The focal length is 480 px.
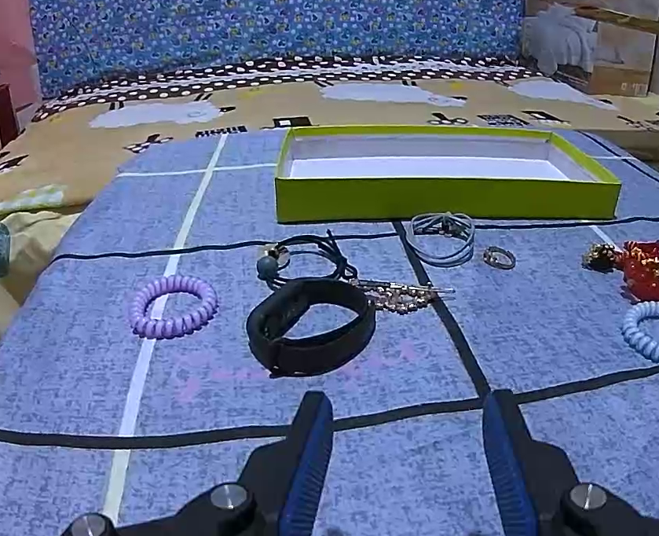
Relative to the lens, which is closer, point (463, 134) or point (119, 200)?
point (119, 200)

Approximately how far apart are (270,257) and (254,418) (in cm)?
12.0

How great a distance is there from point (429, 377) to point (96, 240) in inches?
10.76

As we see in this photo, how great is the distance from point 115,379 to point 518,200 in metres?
0.301

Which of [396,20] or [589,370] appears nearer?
[589,370]

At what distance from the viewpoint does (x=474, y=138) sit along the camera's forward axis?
1.554ft

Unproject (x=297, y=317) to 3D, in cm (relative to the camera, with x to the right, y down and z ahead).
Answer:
(-1.7, 2.6, 25.8)

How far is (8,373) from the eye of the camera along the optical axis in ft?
0.700

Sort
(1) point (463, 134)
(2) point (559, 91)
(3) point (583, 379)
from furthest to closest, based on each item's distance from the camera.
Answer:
(2) point (559, 91)
(1) point (463, 134)
(3) point (583, 379)

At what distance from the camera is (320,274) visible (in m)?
0.295

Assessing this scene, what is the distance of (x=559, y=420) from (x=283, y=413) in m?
0.118

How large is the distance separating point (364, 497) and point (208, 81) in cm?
131.3

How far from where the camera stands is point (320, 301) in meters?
0.268

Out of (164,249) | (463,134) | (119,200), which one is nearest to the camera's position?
(164,249)

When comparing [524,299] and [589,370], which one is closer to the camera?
[589,370]

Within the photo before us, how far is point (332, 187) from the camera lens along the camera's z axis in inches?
13.50

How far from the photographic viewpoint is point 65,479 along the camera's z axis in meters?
0.164

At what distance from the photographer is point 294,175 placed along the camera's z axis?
443 millimetres

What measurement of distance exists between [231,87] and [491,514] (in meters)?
1.252

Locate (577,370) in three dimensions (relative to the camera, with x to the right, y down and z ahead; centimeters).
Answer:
(11.8, 5.0, 20.7)

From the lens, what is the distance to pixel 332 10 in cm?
140.8

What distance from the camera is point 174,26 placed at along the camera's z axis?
1341 millimetres

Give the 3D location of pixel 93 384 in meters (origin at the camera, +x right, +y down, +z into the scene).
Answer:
(-0.117, 0.055, 0.212)
